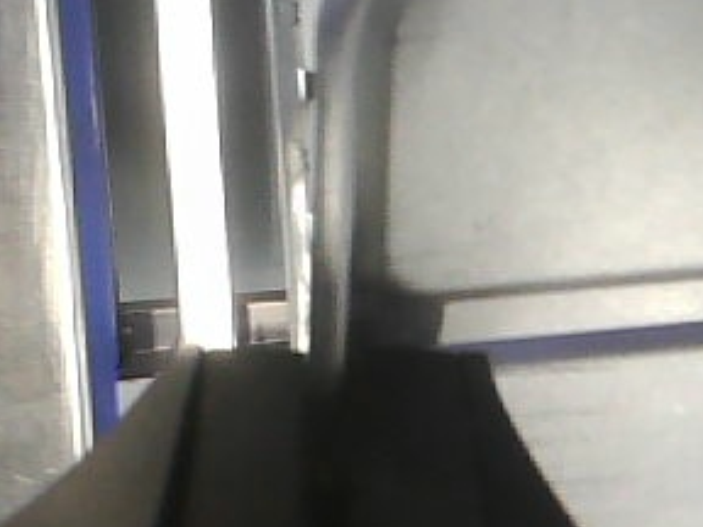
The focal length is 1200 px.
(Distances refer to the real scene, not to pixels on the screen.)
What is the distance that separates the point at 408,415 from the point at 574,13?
0.050 m

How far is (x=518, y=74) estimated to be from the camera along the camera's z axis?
12.8 cm

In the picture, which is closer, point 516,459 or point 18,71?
point 516,459

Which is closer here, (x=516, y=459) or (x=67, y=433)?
(x=516, y=459)

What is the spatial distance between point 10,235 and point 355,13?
0.522ft

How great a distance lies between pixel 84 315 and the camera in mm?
260

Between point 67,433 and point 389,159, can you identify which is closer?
point 389,159

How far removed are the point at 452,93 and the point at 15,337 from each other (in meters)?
0.157

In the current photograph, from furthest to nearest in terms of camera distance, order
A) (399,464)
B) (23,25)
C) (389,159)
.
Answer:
(23,25), (389,159), (399,464)

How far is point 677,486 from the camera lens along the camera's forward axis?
0.520 feet

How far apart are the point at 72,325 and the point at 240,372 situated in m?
0.155

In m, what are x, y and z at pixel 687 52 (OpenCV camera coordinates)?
(0.037, -0.023, 0.133)

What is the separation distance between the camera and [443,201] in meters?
0.130

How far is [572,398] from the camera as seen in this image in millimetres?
147

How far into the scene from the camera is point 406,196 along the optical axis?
0.422 ft

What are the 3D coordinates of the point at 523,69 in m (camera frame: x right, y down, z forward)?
(0.018, -0.021, 0.128)

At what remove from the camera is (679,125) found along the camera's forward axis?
5.36 inches

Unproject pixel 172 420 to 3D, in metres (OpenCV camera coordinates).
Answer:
(-0.015, 0.013, 0.102)

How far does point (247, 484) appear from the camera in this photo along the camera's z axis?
9.3 cm

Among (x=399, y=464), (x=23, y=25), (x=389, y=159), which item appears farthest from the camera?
(x=23, y=25)

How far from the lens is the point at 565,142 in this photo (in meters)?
0.132

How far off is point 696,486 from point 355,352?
65 mm
